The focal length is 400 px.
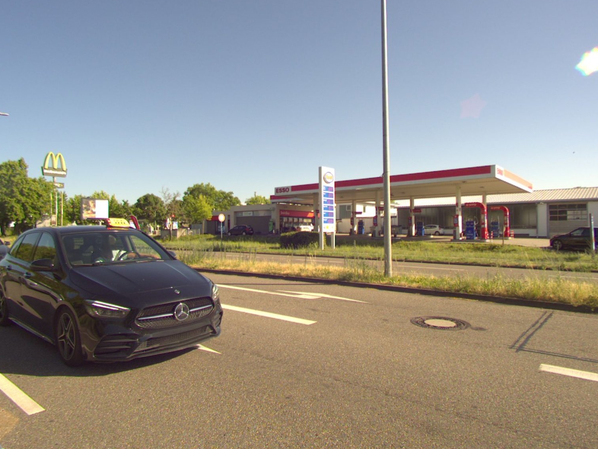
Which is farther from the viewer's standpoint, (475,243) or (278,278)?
(475,243)

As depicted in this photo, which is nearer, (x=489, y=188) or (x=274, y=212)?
(x=489, y=188)

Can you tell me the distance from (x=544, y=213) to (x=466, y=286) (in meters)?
49.1

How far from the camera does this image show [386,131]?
9957 millimetres

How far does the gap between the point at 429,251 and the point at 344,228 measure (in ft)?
131

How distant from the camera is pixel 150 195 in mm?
71279

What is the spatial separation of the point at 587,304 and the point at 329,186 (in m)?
25.6

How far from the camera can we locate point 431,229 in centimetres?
5515

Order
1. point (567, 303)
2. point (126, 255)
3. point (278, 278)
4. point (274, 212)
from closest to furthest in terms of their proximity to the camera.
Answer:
1. point (126, 255)
2. point (567, 303)
3. point (278, 278)
4. point (274, 212)

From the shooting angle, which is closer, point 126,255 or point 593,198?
point 126,255

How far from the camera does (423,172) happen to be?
35.0m

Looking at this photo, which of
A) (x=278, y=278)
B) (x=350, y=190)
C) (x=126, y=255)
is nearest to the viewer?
(x=126, y=255)

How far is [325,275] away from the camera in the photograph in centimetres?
1058

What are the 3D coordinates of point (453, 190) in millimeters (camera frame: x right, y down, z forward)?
(15790, -3437, 41592)

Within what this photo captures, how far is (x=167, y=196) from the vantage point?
4579cm

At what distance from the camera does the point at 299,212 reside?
58.5 m

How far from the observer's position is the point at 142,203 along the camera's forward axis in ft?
232

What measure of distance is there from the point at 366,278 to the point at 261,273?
10.8 feet

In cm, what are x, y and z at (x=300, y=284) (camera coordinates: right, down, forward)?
(3, 149, 1020)

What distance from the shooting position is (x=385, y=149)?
991cm

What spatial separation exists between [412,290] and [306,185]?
34595 mm

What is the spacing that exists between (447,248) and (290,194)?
19320mm

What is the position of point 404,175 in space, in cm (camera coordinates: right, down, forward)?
(944, -430, 3613)
